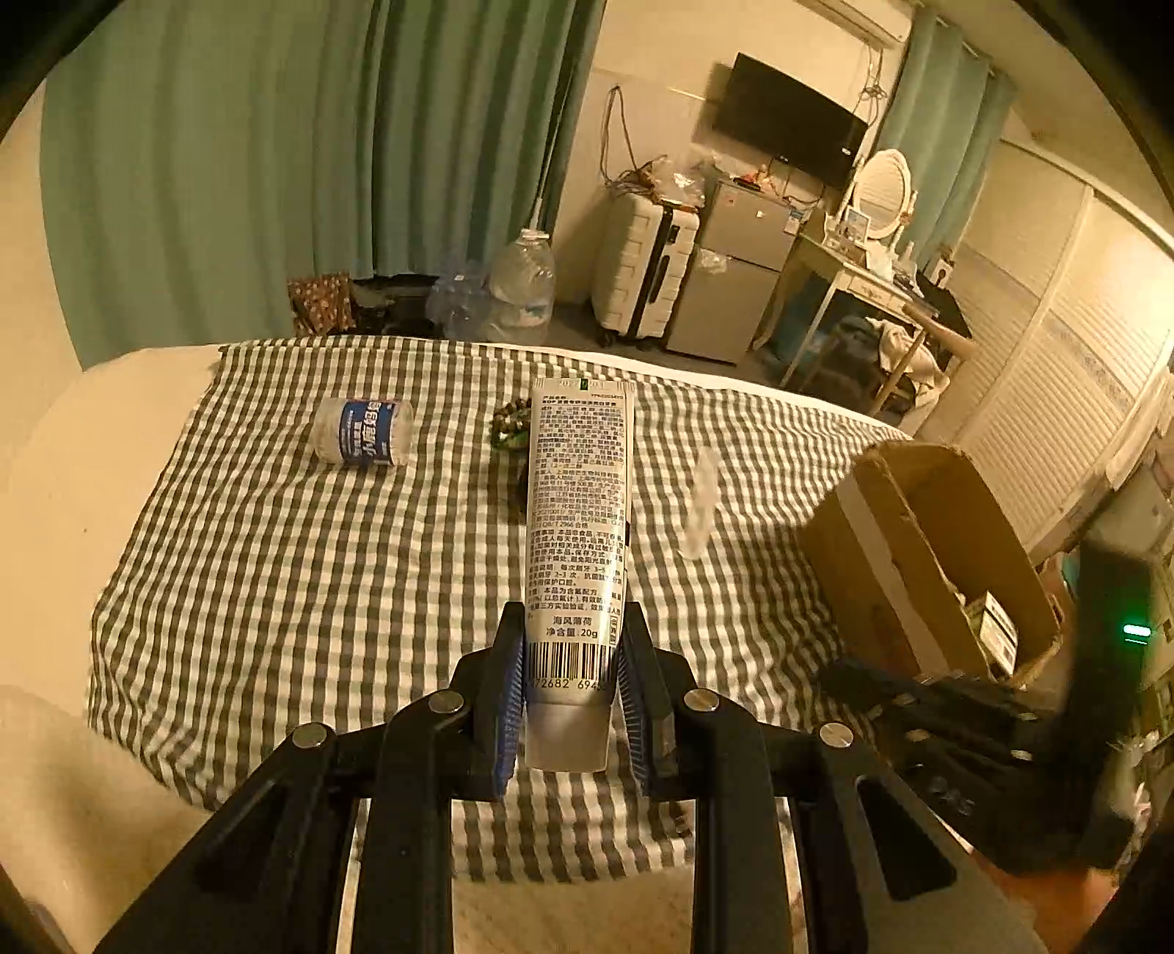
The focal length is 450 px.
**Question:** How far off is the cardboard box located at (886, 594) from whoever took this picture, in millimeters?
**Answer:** I'd say 320 millimeters.

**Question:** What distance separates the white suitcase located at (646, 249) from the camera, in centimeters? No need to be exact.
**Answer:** 146 centimeters or so.

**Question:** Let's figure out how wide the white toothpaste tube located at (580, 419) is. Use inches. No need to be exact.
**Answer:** About 1 inch across.

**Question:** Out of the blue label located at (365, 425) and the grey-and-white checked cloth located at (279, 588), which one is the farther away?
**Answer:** The blue label, by depth.

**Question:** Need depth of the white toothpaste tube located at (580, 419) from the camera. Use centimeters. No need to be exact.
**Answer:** Around 13 centimeters.

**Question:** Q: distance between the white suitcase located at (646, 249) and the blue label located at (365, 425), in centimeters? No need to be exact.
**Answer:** It comes to 147 centimeters.

